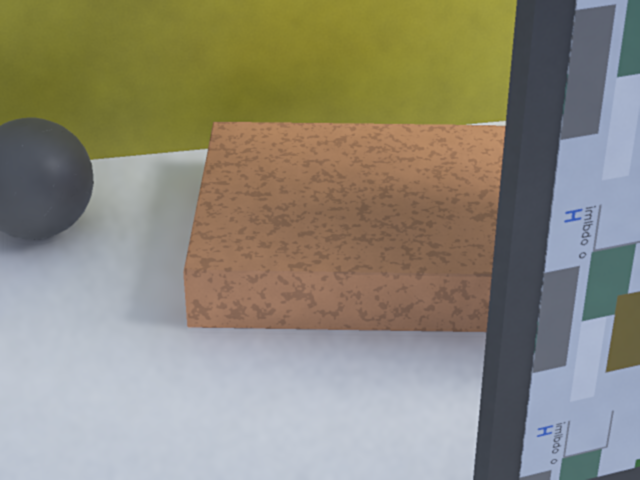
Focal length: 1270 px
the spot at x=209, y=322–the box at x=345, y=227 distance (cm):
7.2
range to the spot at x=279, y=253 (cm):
54.0
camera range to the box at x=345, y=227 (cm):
55.7
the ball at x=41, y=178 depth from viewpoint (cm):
56.8
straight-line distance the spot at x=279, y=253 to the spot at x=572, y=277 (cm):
25.7
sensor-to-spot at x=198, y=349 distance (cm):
53.5
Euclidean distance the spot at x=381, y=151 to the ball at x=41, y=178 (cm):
16.0
